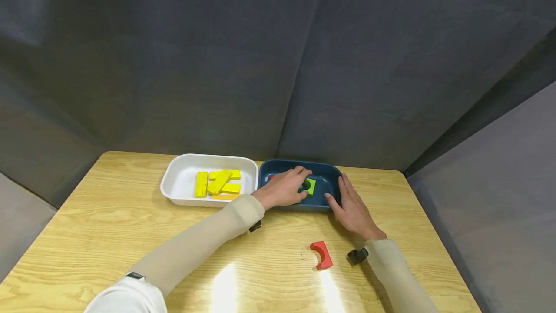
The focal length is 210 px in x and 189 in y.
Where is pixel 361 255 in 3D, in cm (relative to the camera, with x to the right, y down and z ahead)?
(19.6, 23.8, 45.8)

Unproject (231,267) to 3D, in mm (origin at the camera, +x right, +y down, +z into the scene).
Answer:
(-87, 276, 474)

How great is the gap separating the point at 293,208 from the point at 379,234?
0.713 feet

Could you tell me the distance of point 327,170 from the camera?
25.58 inches

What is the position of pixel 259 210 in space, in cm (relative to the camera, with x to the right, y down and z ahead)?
(-2.3, 12.0, 41.7)

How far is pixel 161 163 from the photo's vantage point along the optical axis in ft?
2.200

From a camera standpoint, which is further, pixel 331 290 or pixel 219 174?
pixel 219 174

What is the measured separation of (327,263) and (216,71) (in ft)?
1.709

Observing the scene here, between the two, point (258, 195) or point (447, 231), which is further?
point (447, 231)

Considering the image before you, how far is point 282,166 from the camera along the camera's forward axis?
66.4cm

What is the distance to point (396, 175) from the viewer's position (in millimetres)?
726

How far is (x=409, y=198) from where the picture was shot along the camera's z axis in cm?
66.5

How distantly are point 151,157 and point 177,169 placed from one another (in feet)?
0.517

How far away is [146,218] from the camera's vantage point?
1.765 ft

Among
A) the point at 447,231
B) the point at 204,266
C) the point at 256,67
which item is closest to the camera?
the point at 256,67

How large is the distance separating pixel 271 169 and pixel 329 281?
1.106ft

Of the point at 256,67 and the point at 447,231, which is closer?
the point at 256,67

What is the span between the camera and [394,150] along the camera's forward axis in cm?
65.5

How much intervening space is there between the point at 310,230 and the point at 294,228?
0.043 meters

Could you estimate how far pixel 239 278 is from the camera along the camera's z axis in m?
0.457

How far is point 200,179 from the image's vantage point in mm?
614

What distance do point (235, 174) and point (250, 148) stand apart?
100 mm

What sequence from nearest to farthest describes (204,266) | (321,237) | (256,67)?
(256,67) < (204,266) < (321,237)
